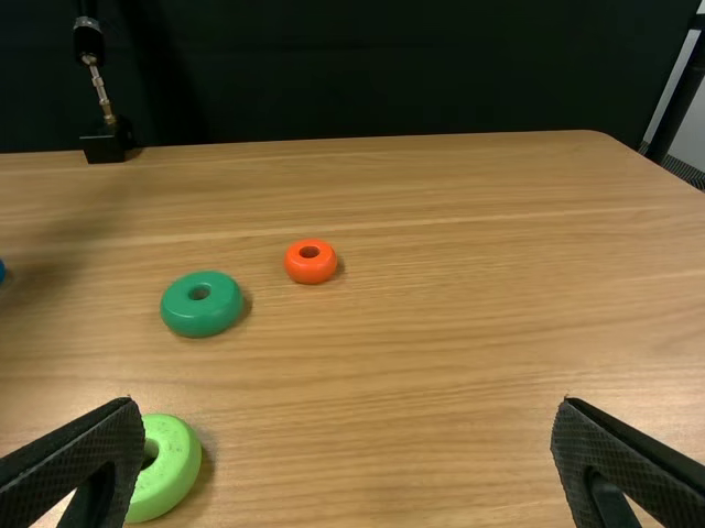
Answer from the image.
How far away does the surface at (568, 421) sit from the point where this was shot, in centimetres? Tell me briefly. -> The range from the camera to the surface at (568, 421) is 8.8 centimetres.
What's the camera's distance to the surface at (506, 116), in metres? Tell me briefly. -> The distance from the camera to the surface at (506, 116) is 0.731 metres.
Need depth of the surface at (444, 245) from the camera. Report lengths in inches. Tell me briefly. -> The camera is separated from the surface at (444, 245) by 15.6 inches.
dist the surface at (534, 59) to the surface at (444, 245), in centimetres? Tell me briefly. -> Measured point to point, the surface at (534, 59) and the surface at (444, 245) are 47.4 centimetres apart.
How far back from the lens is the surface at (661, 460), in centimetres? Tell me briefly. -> In camera coordinates, the surface at (661, 460) has a depth of 6.4 centimetres.
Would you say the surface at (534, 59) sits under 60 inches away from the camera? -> Yep
